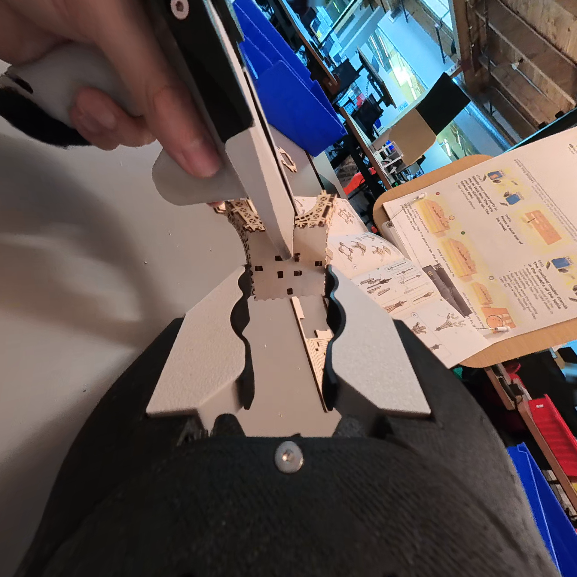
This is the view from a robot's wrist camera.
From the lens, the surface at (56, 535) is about 4.3 centimetres away.
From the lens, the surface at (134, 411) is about 6.1 centimetres away.
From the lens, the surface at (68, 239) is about 15.6 centimetres away.
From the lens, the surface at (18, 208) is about 14.4 centimetres away.
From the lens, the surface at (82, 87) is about 10.8 centimetres away.
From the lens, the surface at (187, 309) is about 19.4 centimetres away.
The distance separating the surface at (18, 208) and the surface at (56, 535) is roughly 18.2 centimetres.
